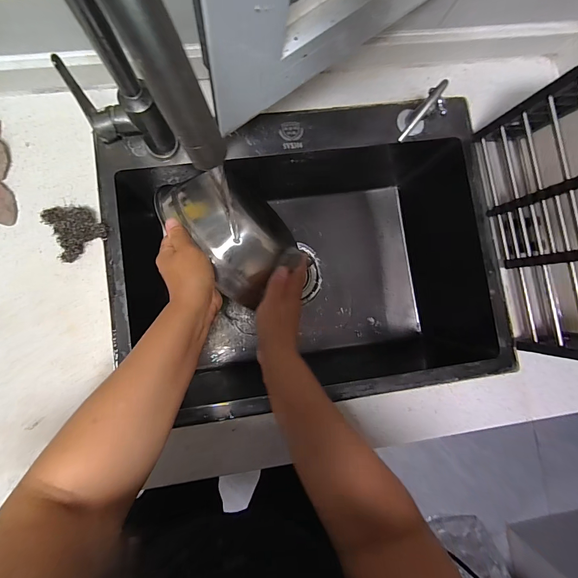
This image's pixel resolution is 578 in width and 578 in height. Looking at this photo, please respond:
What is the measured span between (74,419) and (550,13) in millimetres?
895

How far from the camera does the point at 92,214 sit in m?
0.455

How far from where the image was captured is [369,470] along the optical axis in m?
0.345

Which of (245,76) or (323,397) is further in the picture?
(323,397)

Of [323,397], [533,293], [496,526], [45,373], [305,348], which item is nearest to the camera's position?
[323,397]

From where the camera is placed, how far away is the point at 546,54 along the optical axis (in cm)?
58.4

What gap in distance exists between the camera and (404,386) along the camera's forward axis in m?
0.530

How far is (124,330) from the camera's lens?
1.510ft

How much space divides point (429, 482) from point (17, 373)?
1.394 m

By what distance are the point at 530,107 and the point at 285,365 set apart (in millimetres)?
481

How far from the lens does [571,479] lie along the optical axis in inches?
52.06

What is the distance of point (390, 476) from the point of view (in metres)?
0.347

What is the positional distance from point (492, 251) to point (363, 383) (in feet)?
0.984

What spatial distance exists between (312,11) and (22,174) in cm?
44.3

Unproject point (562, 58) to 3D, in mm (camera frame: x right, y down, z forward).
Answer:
(465, -395, 576)

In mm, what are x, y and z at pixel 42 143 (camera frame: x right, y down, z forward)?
(-363, -213, 451)

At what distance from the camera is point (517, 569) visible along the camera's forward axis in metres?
1.305

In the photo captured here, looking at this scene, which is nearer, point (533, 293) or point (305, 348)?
point (533, 293)

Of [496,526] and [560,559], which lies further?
[496,526]

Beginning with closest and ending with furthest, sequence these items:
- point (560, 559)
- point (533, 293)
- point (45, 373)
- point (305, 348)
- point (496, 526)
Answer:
point (45, 373), point (533, 293), point (305, 348), point (560, 559), point (496, 526)

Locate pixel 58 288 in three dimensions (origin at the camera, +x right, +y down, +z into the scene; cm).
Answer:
(-32.3, -0.1, 44.5)

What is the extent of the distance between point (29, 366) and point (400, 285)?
0.824 m

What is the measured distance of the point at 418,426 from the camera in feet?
1.727
